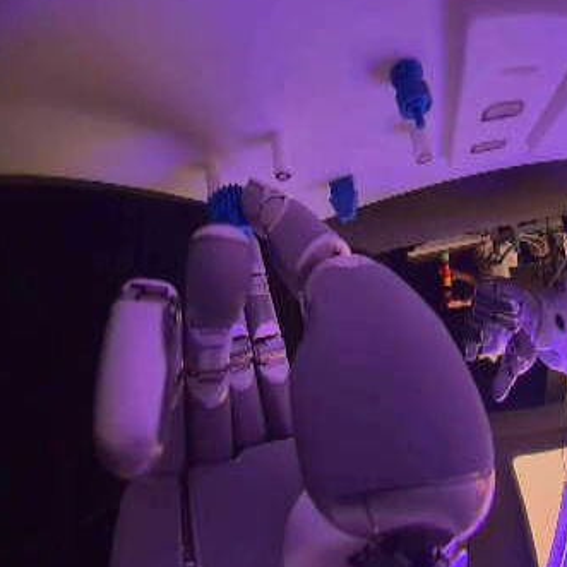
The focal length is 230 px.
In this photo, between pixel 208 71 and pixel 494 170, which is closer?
pixel 208 71

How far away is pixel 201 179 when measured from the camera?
131 millimetres

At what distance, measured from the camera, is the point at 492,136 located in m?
0.087

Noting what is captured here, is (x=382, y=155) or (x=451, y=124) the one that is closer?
(x=451, y=124)

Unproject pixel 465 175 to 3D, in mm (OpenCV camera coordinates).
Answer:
(158, -80, 156)

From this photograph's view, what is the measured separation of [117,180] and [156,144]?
36 mm

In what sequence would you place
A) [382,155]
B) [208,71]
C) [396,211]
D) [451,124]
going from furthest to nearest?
[396,211] > [382,155] > [451,124] > [208,71]

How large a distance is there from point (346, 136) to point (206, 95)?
73 mm

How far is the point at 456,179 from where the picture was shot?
16.6 centimetres

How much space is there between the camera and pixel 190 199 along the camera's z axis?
0.147 m

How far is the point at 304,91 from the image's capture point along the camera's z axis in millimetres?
81

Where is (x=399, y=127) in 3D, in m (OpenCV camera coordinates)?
(0.061, -0.069, 0.104)

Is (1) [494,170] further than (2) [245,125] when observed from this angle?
Yes

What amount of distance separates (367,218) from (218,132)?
22.3cm

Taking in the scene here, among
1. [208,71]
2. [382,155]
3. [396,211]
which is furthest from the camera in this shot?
[396,211]

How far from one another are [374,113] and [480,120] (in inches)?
2.21

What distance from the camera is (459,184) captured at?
177 mm

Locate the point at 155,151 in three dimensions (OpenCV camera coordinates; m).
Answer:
(-0.062, -0.051, 0.097)

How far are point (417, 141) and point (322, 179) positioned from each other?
2.82 inches

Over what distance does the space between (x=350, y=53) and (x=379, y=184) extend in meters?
0.126

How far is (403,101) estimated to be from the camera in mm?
69

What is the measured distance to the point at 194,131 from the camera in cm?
9.2

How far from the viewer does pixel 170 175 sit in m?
0.118
